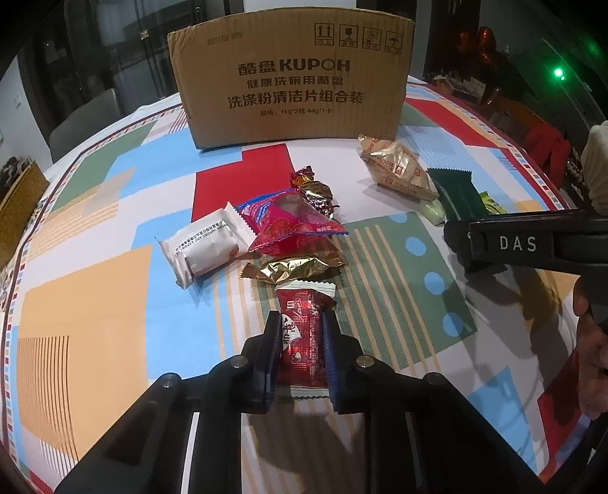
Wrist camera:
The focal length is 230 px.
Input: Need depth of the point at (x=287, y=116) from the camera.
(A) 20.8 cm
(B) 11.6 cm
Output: A
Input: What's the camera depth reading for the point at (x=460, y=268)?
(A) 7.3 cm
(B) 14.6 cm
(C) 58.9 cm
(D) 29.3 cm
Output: B
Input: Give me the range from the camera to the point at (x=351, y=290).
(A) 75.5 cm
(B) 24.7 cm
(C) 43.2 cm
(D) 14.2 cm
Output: D
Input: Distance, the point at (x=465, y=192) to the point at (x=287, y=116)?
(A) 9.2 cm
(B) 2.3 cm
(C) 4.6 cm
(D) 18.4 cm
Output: D
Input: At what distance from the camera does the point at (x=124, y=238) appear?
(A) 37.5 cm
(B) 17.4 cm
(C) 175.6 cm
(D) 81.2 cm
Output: B
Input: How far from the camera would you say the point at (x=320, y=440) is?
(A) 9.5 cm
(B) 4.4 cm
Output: A
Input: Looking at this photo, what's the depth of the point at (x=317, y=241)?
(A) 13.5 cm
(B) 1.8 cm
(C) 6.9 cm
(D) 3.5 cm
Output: A
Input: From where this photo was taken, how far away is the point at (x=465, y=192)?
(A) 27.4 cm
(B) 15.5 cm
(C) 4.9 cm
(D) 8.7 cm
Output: B
